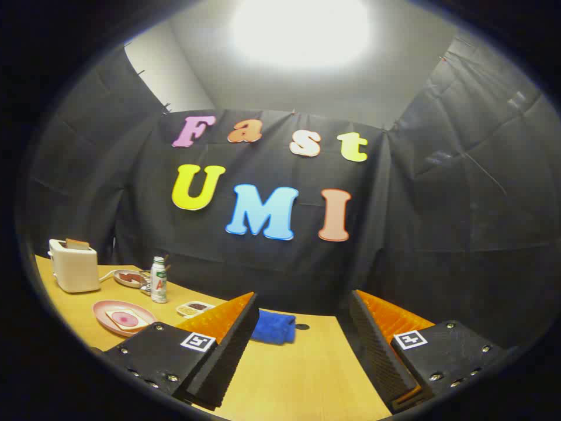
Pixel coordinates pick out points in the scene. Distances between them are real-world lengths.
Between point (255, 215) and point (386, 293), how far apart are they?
2.454 feet

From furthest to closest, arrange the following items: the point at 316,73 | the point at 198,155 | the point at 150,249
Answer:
the point at 316,73, the point at 198,155, the point at 150,249

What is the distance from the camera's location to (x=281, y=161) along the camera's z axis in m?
0.96

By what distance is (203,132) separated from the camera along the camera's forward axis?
104.9cm

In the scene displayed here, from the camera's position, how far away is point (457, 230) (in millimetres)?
369

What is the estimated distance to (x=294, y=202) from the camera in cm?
90.6

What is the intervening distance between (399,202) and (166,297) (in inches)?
43.63

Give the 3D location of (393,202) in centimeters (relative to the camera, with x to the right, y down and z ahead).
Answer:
(55.2, -5.1, 80.6)

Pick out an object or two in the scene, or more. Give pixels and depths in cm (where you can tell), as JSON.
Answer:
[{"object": "pale toaster", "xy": [73, 266]}, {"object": "blue cloth", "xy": [274, 327], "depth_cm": 45.1}, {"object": "pink plate", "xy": [103, 310]}, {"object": "wooden table", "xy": [301, 374]}, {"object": "small dish", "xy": [129, 278]}, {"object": "upright bottle", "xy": [159, 279], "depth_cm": 52.6}]

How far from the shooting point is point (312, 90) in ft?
4.92

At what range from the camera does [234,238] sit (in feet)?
2.88

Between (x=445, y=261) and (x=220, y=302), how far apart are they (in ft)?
2.84

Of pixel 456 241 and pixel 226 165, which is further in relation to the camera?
pixel 226 165

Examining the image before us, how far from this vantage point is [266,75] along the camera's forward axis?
1.37 meters

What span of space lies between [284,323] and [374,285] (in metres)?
0.53

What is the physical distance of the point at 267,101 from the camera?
1.74m

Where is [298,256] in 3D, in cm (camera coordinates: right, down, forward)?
(8.1, 24.3, 84.5)

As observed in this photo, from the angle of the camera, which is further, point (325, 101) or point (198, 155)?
point (325, 101)
